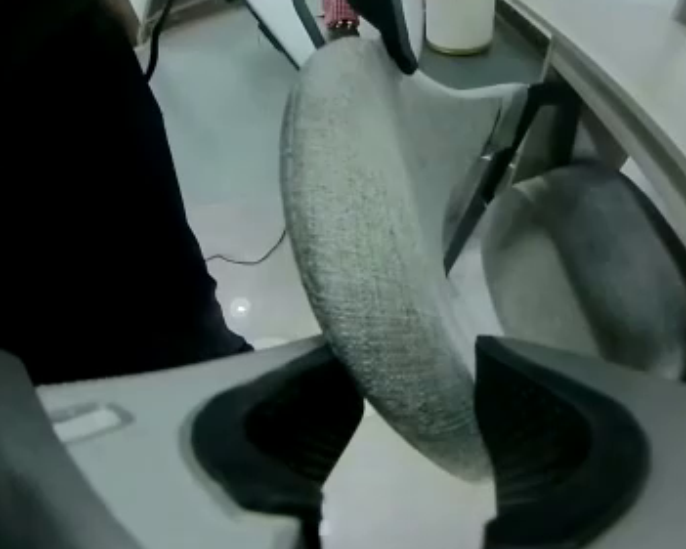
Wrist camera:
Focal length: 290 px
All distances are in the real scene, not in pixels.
Determine the distance from the point at (597, 42) to the point at (534, 45).
Answer: 99.9cm
From where this photo was taken, how far away is the point at (309, 266)?
Answer: 8.7cm
i need the depth for the point at (208, 170)
Answer: 119.5cm
What distance separates the point at (597, 42) from the camera?
Answer: 18.6cm
Depth estimate for the point at (534, 45), please.
Answer: 78.3cm
The point at (444, 73) vs the point at (178, 135): is the first one nearer the camera?
Answer: yes
